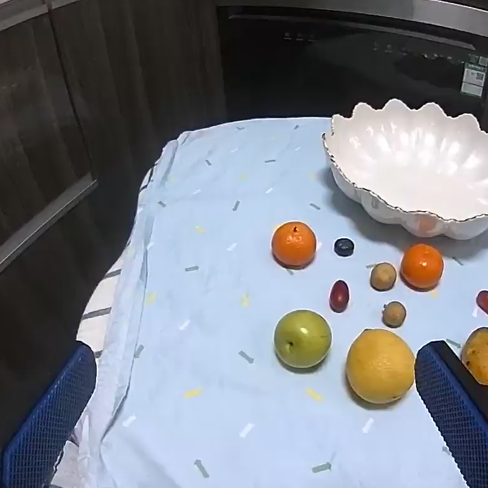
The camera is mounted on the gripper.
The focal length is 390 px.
Operator: To shift a digital zoom from framing the green apple to framing the yellow citrus, which horizontal direction must the view pan in the image, left or right?
Robot: Right
Operator: Which of the blueberry or the green apple survives longer if the picture is cropped downward from its top?
Robot: The green apple
Operator: Rotate this image 180 degrees: would the blueberry then appear higher than the green apple?
Robot: No
